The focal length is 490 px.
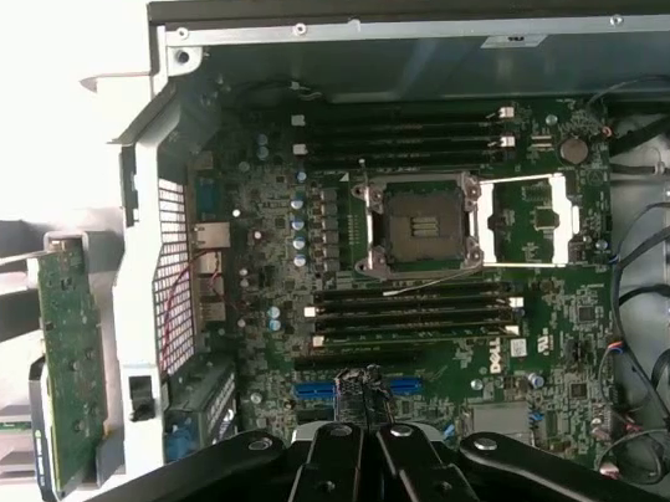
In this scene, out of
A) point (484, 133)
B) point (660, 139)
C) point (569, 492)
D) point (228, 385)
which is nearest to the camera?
point (569, 492)

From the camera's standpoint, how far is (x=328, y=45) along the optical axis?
216 millimetres

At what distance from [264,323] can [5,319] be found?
171 millimetres

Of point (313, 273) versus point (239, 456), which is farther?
point (313, 273)

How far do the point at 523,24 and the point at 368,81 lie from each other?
0.119 meters

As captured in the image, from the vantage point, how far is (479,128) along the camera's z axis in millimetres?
353

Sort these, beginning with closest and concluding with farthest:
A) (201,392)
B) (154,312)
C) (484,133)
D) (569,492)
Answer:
(569,492)
(154,312)
(201,392)
(484,133)

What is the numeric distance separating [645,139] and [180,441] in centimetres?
38.8

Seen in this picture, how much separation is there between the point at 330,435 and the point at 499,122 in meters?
0.302

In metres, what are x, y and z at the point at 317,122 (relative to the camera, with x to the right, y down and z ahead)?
(-0.012, -0.092, 0.350)

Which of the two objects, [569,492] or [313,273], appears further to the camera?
[313,273]

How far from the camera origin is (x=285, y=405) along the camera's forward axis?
1.188 ft

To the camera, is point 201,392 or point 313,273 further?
point 313,273

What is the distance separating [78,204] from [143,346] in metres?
0.212

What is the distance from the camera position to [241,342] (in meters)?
0.360

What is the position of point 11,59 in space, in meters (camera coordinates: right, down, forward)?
(-0.244, -0.145, 0.366)

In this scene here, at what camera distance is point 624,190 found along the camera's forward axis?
374 millimetres

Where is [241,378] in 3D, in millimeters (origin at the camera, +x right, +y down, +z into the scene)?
(-69, 94, 362)

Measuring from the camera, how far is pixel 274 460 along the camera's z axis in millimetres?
96

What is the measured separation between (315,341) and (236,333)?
0.194 feet

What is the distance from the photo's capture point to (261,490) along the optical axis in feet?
0.315

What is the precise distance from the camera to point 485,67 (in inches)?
11.29

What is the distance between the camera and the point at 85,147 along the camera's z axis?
1.215 feet
